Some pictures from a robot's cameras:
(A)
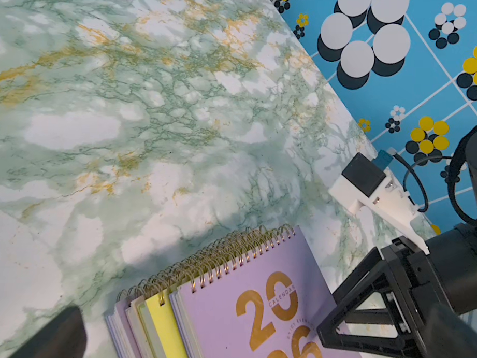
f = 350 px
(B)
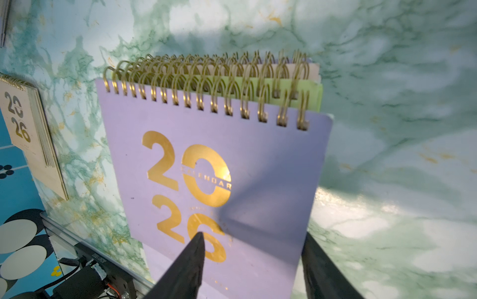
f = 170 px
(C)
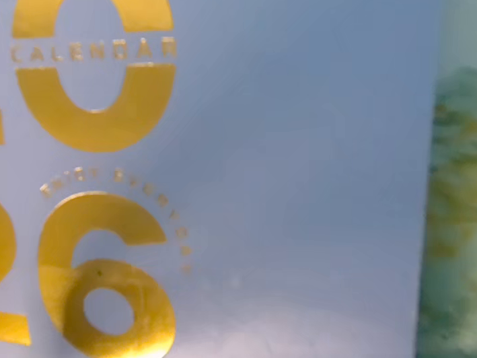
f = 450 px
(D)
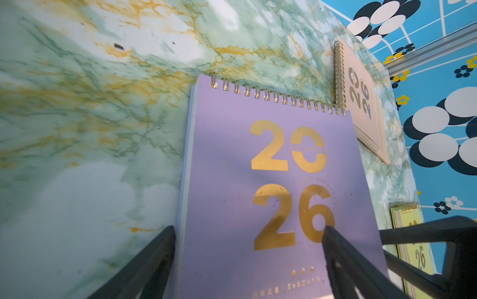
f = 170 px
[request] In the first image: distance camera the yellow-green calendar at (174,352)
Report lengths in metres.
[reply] 0.250
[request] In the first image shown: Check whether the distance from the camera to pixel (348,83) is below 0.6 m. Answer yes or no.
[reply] no
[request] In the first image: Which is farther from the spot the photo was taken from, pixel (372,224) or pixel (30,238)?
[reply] pixel (372,224)
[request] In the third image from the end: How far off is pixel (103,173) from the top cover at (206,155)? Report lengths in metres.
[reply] 0.261
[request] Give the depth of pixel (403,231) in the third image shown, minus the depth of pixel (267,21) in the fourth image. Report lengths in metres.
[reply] -0.117
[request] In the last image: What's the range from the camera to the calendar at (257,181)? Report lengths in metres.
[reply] 0.117
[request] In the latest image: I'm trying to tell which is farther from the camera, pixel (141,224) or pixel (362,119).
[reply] pixel (362,119)
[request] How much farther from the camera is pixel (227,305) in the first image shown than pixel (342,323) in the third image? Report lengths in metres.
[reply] 0.190
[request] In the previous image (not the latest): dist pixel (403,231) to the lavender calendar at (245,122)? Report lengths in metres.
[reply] 0.032
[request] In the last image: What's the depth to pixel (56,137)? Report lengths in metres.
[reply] 0.079
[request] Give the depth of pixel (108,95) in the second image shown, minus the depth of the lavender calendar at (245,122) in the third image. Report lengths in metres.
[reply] 0.028
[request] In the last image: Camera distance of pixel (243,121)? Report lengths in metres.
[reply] 0.125
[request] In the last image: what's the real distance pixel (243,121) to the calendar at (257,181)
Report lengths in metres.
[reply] 0.042
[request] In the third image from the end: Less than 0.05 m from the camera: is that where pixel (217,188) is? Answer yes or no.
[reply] no
